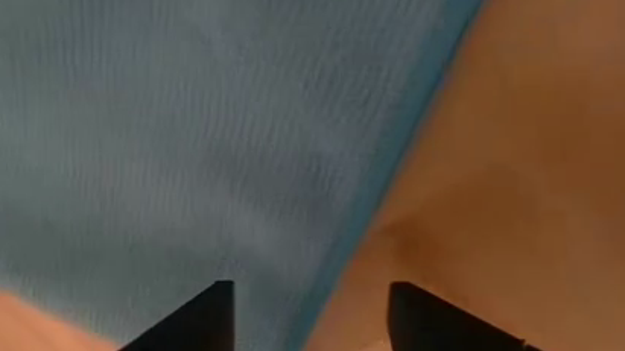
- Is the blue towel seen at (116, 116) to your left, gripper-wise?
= yes
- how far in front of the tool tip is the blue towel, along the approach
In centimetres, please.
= 2.3
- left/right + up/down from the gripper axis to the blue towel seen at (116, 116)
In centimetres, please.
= left: 4.9; up: 3.9
